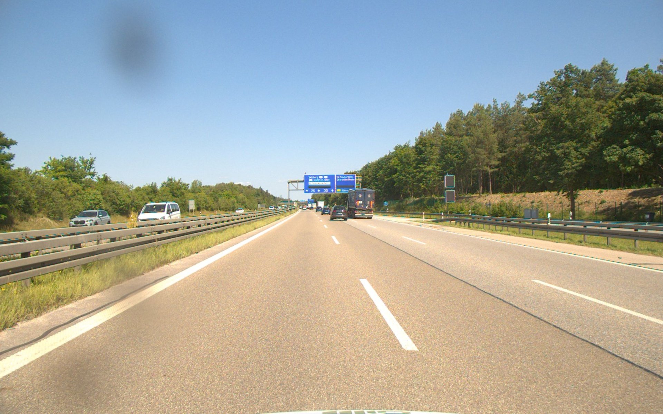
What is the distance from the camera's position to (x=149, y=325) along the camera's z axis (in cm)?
718

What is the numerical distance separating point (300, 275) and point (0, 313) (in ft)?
21.0

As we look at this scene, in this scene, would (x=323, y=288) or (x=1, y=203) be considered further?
(x=1, y=203)

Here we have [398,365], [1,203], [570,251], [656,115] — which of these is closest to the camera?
[398,365]

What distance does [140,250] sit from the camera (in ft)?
49.4

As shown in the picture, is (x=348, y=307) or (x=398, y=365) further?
(x=348, y=307)

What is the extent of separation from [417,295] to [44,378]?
616 cm

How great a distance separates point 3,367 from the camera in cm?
522

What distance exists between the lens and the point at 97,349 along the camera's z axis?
588 centimetres

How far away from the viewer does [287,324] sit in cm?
723

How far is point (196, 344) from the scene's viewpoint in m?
6.12

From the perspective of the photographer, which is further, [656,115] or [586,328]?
[656,115]

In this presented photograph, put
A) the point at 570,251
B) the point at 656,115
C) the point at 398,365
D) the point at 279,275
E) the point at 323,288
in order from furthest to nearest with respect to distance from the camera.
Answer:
the point at 656,115 → the point at 570,251 → the point at 279,275 → the point at 323,288 → the point at 398,365

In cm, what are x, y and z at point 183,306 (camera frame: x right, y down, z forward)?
(-232, 148, 839)

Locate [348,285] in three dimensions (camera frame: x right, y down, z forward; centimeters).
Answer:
(22, 151, 1074)

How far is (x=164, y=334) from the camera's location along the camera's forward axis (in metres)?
6.60

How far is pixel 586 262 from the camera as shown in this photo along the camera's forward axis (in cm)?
1564

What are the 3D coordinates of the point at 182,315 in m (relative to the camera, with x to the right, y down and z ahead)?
(-2.14, 1.48, 7.71)

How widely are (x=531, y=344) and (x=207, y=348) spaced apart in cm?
357

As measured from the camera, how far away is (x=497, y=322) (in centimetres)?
754

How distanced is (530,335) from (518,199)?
76.9 meters

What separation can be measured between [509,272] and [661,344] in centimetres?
680

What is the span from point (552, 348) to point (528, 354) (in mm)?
385
